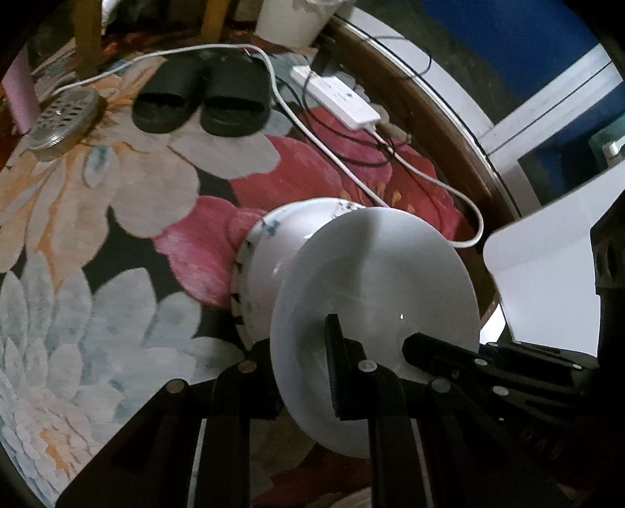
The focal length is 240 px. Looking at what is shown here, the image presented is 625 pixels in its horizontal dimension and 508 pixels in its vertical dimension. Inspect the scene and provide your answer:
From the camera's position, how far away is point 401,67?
40.0 cm

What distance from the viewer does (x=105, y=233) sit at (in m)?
0.182

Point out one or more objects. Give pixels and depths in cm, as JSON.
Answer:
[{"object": "power strip", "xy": [340, 102], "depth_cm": 35.1}, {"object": "plain white plate", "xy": [374, 273], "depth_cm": 13.5}, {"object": "slippers", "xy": [236, 83], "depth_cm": 25.2}, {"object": "floral rug", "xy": [116, 203], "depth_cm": 19.5}]

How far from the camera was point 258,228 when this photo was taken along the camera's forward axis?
212 mm

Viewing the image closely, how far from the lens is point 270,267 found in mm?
200

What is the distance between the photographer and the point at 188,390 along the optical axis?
0.212 ft

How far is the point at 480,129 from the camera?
0.356 m

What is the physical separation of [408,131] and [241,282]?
50.1 cm

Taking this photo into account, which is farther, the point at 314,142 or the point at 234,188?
the point at 314,142

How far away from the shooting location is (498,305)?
0.298 meters

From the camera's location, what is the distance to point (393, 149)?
1.271 feet

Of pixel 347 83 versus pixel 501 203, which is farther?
pixel 347 83

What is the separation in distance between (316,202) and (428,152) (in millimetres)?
391

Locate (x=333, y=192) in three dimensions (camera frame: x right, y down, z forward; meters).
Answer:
(0.028, -0.090, 0.307)

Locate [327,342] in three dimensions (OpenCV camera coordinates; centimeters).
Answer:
(0.7, 3.5, 9.8)

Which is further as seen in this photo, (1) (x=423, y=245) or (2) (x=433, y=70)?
(2) (x=433, y=70)

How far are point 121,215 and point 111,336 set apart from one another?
0.410 ft

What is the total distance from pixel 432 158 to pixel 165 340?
1.872ft
